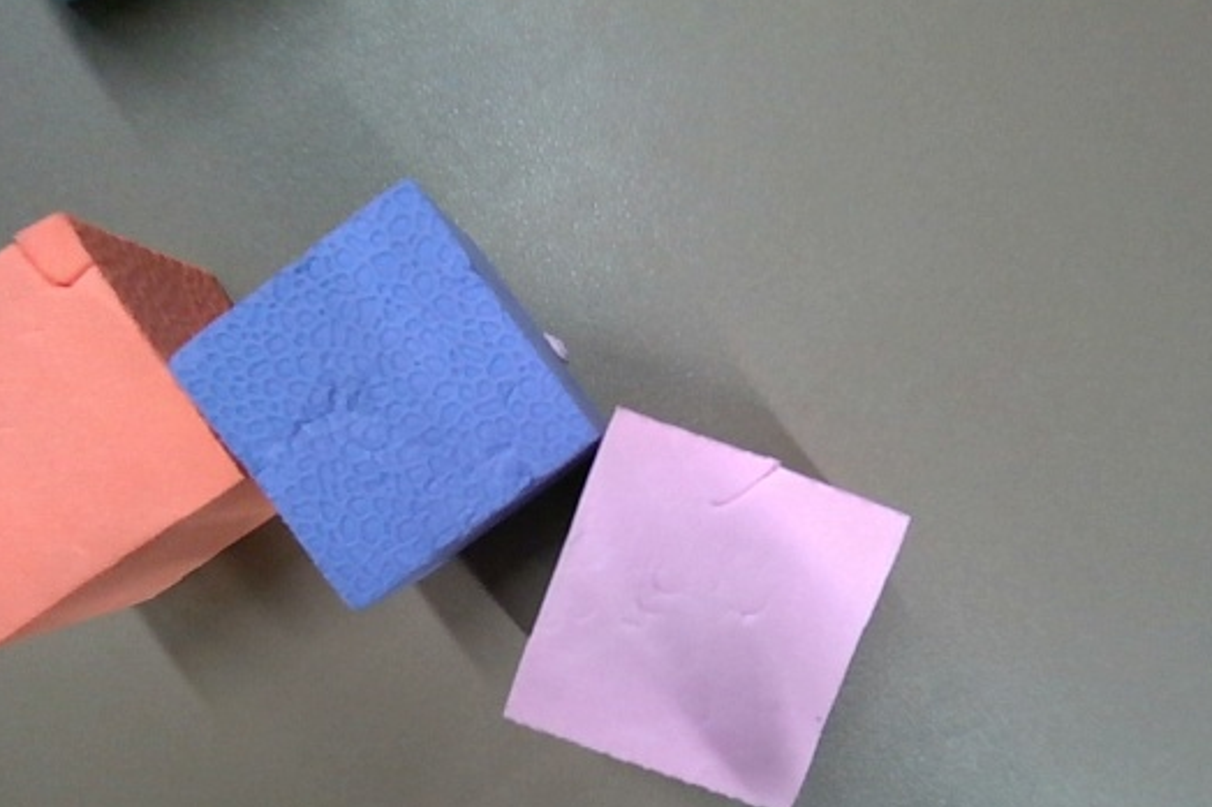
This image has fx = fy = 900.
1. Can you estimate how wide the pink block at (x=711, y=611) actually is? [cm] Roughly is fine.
6 cm
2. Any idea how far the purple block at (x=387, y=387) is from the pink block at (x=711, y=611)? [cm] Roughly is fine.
7 cm
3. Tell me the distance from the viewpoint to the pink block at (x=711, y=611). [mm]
171 mm
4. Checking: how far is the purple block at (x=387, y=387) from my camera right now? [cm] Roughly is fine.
17 cm
